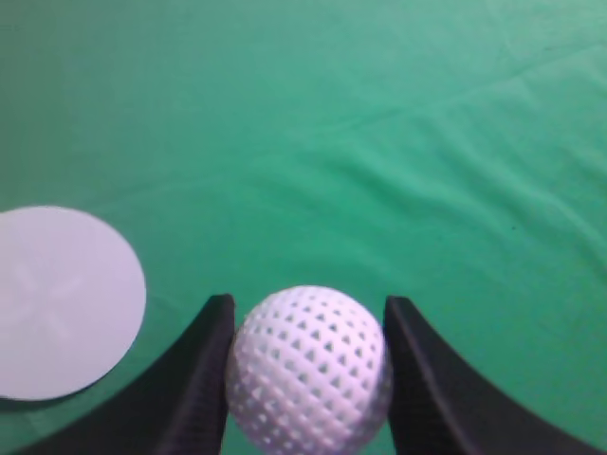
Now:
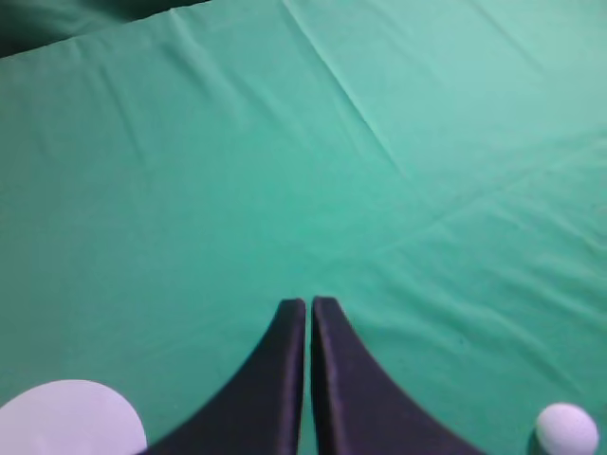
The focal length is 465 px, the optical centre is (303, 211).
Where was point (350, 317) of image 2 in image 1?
[390, 182]
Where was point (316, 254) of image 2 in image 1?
[360, 100]
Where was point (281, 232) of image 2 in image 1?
[320, 64]
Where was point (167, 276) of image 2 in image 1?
[172, 101]
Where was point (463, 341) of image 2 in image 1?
[515, 227]
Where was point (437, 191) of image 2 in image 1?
[527, 37]
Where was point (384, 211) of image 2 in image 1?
[455, 55]
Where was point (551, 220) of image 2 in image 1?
out of view
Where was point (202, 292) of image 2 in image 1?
[215, 128]
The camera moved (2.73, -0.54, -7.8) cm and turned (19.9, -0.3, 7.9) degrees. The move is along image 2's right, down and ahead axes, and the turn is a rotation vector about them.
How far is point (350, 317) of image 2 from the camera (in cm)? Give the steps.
In image 1: (390, 182)
Lens distortion: small
Without the rotation = (390, 182) rotated by (-19.9, 0.3, -7.9) degrees = (402, 334)
Parallax in x = 402 - 350 = 52 px
Pixels from centre = 402 - 303 = 99 px
Depth = (focal length * move right - pixels from centre * move ahead) / parallax = (465 * 2.73 - 99 * (-7.8)) / 52 = (1269.45 - (-772.2)) / 52 = 2041.65 / 52 = 39.3 cm
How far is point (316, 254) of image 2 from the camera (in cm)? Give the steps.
In image 1: (360, 100)
Lens distortion: small
Without the rotation = (360, 100) rotated by (-19.9, 0.3, -7.9) degrees = (357, 256)
Parallax in x = 357 - 316 = 41 px
Pixels from centre = 357 - 303 = 54 px
Depth = (focal length * move right - pixels from centre * move ahead) / parallax = (465 * 2.73 - 54 * (-7.8)) / 41 = (1269.45 - (-421.2)) / 41 = 1690.65 / 41 = 41.2 cm
